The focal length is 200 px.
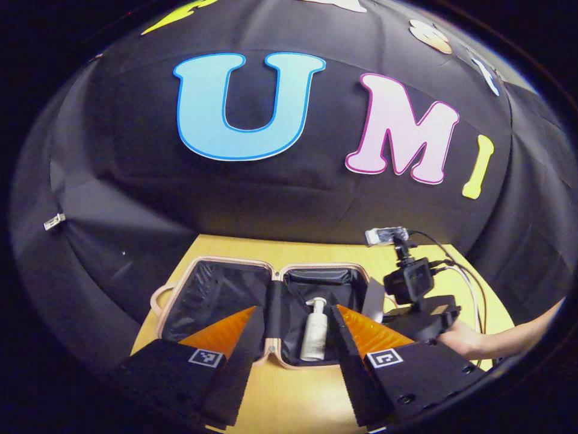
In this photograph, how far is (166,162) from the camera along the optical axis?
0.408 metres

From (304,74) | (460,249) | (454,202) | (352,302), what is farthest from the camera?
(460,249)

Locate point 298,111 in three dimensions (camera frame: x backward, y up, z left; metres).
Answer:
(-0.353, 0.252, -0.017)

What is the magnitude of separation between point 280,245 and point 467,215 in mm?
825

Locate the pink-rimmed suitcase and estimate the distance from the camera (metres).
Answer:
(207, 295), 0.389 metres

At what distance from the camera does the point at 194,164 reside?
1.386 ft

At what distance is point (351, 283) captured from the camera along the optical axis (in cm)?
49.1

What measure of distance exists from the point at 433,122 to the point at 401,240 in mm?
429

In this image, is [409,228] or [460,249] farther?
[460,249]

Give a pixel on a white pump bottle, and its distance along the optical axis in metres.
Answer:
[314,331], 0.343 metres

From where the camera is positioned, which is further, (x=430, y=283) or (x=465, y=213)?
(x=465, y=213)

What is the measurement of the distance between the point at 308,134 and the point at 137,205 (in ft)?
1.853

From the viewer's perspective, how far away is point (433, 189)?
500 millimetres

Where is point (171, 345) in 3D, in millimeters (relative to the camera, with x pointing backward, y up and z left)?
(-63, -72, 61)

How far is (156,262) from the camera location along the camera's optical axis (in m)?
0.615

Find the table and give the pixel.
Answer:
[298,398]

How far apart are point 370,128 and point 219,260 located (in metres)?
0.534

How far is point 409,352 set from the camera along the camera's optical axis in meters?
0.055

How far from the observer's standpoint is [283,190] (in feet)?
1.610

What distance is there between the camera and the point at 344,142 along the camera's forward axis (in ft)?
1.335
